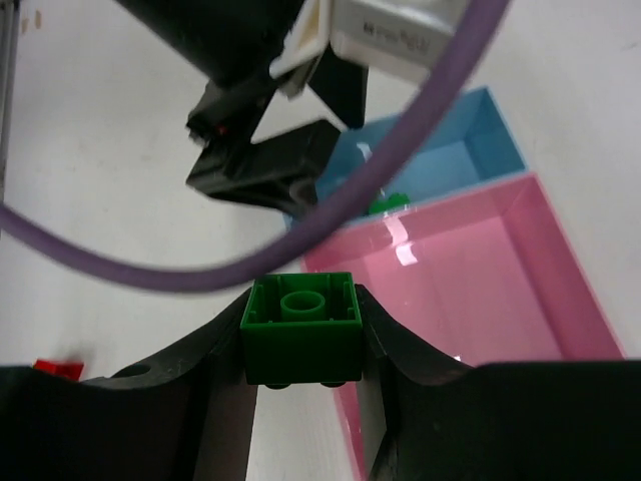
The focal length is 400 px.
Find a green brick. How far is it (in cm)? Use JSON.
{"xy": [301, 326], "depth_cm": 10.3}
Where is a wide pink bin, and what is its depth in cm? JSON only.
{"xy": [475, 270], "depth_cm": 31.3}
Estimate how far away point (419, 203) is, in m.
0.265
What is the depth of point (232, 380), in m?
0.093
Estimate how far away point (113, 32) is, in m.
0.458
